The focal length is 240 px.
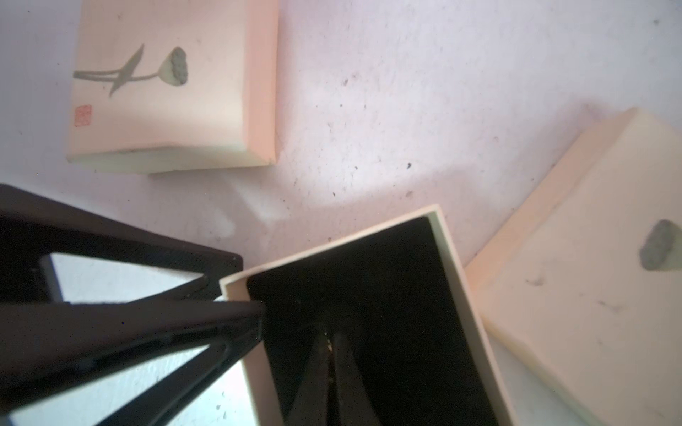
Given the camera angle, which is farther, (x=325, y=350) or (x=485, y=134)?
(x=485, y=134)

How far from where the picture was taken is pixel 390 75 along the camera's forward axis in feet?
0.409

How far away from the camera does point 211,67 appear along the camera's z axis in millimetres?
101

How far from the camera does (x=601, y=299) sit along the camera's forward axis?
0.100m

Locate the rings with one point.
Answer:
[330, 349]

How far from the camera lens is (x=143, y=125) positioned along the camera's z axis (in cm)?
10.4

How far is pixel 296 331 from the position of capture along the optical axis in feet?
0.350

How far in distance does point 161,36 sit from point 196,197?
0.237 feet

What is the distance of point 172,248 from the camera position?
0.095 meters

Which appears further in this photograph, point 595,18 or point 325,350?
point 595,18

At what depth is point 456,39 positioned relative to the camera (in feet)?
0.398

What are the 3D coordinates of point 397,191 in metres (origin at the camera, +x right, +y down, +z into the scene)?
(0.033, -0.010, 0.119)

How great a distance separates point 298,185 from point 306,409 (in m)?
0.090

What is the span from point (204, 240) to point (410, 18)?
0.517 feet

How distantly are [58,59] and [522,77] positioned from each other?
11.30 inches

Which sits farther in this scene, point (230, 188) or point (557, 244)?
point (230, 188)

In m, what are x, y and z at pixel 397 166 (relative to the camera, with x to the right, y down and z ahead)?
(0.033, -0.022, 0.120)

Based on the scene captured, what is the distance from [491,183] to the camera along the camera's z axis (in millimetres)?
112
